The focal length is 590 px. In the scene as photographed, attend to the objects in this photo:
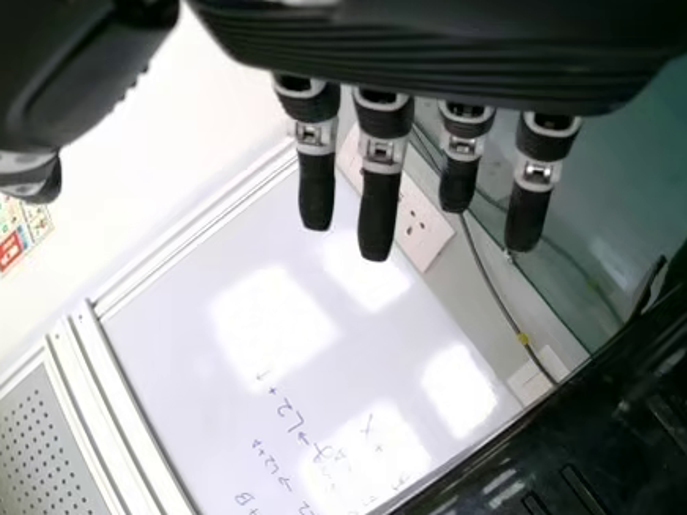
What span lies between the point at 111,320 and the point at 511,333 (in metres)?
0.652

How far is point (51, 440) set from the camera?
901 mm

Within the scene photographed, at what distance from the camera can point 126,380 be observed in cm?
91.8

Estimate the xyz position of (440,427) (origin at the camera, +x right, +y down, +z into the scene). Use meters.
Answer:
(0.124, 0.228, 0.758)

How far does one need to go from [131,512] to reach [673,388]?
2.758 feet

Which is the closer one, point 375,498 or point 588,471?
point 588,471

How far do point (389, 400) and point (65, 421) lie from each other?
0.537 m

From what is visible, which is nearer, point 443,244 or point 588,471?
point 588,471

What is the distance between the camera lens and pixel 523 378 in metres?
0.730

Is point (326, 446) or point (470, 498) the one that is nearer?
point (470, 498)

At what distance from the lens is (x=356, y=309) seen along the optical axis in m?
0.848

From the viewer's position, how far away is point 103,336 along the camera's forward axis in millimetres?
951

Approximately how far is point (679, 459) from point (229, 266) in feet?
2.651

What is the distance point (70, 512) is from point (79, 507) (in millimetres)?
24

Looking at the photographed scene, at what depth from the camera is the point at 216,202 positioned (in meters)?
0.974

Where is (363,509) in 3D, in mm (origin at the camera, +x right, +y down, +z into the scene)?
(19, 338, 752)

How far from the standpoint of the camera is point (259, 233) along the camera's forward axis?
93.6 centimetres

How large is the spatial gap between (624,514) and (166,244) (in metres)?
0.891

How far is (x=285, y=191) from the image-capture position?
0.945m

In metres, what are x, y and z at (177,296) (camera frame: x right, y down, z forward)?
(-0.271, 0.064, 0.946)

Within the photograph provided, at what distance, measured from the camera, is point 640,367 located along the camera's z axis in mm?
209
